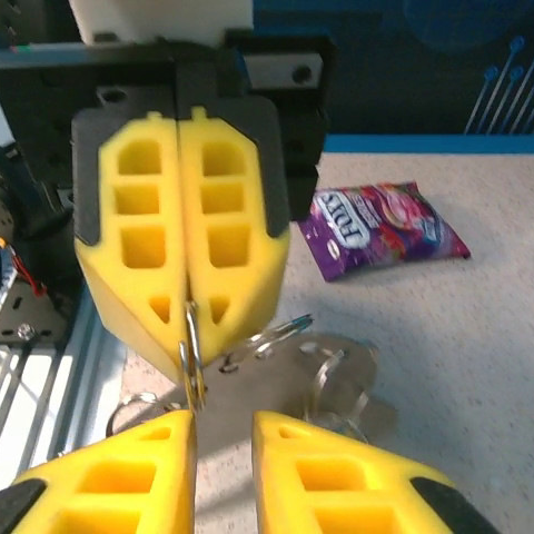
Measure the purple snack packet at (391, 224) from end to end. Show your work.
Physical size ≈ 15.1 cm
Opposite edges: (306, 239), (440, 216)
Apparent size = √((440 - 306)² + (239 - 216)²) = 136 px
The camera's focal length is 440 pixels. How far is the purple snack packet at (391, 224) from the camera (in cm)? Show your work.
Depth = focal length · physical size / apparent size = 440 · 15.1 / 136 = 48.9 cm
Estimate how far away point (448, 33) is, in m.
0.59
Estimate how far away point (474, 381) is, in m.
0.37
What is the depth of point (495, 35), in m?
0.59
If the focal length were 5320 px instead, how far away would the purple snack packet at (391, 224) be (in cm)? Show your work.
Depth = focal length · physical size / apparent size = 5320 · 15.1 / 136 = 590.7 cm
